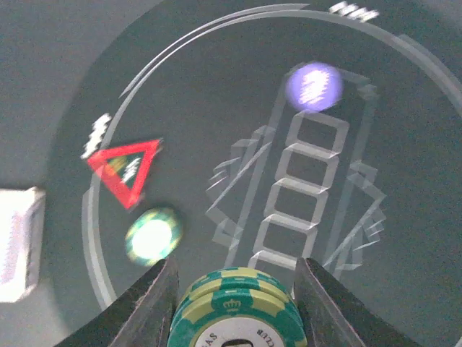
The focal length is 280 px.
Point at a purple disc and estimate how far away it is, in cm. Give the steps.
Pixel: (313, 90)
Opposite edges: (286, 87), (341, 87)
Span in the image = 341 - 286 = 55 px
Real span ~ 5.5 cm
Depth = focal length * real span / span in the image = 280 * 5.5 / 55 = 28.0 cm
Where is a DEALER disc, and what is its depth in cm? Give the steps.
Pixel: (249, 317)
Opposite edges: (180, 318), (294, 318)
Span in the image = 294 - 180 = 114 px
Real span ~ 2.9 cm
Depth = focal length * real span / span in the image = 280 * 2.9 / 114 = 7.1 cm
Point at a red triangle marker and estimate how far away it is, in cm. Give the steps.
Pixel: (128, 196)
Opposite edges: (106, 185), (160, 139)
Span in the image = sqrt((160 - 106)**2 + (185 - 139)**2) = 71 px
Real span ~ 6.6 cm
Depth = focal length * real span / span in the image = 280 * 6.6 / 71 = 26.0 cm
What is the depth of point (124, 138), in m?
0.273
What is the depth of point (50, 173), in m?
0.270
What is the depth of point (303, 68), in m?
0.279
